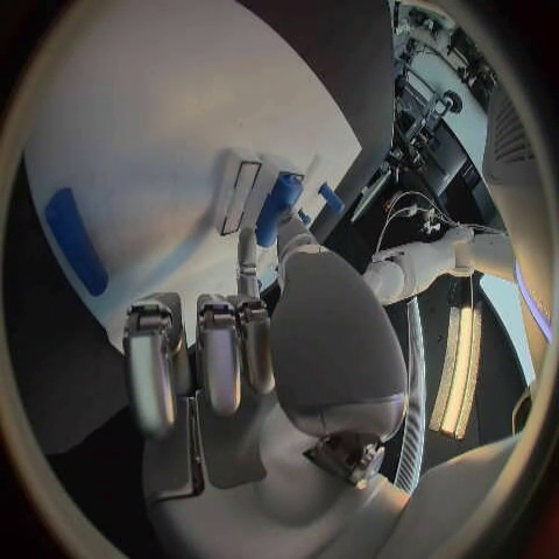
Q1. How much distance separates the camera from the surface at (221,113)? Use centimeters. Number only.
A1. 6.5

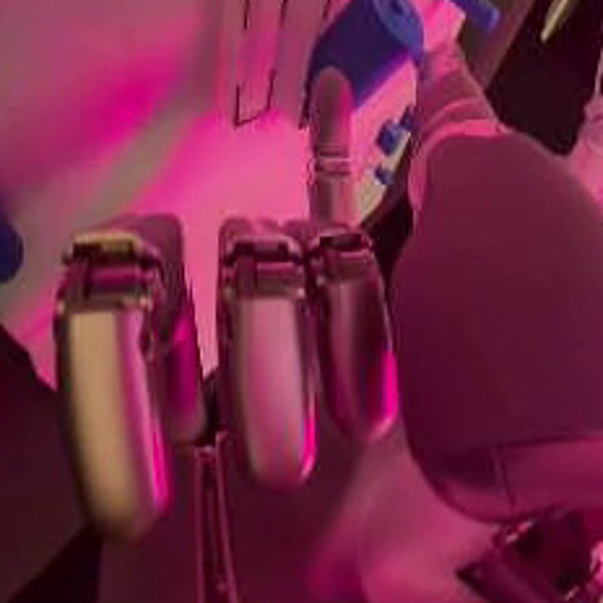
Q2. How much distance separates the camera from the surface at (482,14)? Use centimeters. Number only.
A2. 16.7

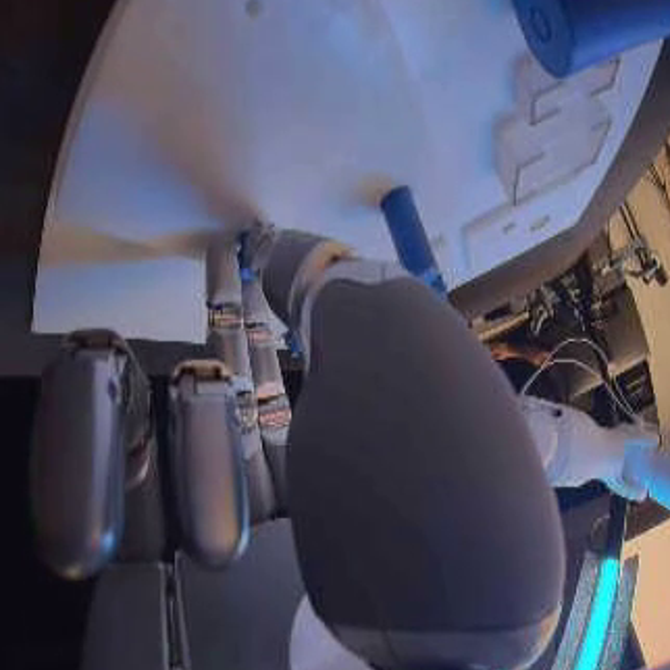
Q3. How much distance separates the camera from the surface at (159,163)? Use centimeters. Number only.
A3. 8.0

